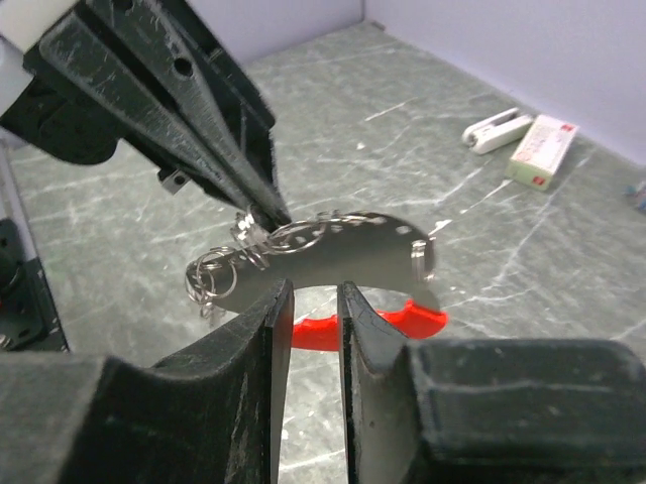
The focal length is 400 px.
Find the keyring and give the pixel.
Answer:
[353,252]

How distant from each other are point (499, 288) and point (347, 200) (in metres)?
0.211

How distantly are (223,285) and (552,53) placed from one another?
0.622 meters

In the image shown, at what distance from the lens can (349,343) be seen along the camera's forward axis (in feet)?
0.280

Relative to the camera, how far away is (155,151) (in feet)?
0.711

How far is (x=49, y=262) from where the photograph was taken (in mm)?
468

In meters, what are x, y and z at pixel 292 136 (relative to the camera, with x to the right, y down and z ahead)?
(-0.058, -0.156, 0.603)

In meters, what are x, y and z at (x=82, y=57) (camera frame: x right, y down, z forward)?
(-0.104, -0.076, 0.164)

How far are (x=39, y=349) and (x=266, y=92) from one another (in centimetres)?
49.8

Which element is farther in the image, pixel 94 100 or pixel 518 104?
pixel 518 104

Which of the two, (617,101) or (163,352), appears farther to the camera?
(617,101)

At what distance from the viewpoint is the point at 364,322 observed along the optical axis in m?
0.098

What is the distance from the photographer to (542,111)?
0.637 meters

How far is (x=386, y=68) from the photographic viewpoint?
0.722m

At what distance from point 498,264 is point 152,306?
38.4 centimetres

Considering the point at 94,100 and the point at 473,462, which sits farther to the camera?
the point at 94,100

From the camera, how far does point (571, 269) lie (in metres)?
0.440

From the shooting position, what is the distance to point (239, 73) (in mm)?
211
